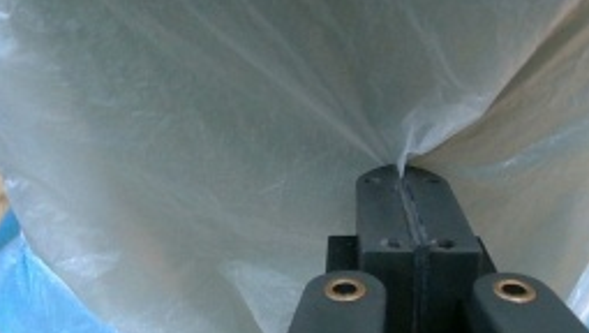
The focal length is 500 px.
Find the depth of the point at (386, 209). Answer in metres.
0.091
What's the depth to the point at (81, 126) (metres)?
0.131
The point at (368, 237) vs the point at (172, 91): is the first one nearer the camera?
Yes
